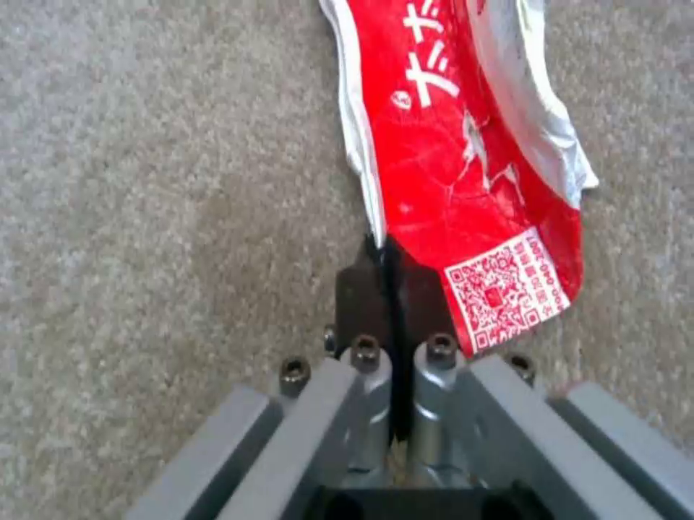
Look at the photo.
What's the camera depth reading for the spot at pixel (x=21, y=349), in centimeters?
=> 11.3
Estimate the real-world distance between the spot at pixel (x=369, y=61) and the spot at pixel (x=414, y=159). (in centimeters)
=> 3.9
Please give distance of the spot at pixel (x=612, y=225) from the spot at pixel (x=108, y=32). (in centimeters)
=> 22.5
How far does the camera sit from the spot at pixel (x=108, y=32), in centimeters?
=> 15.7
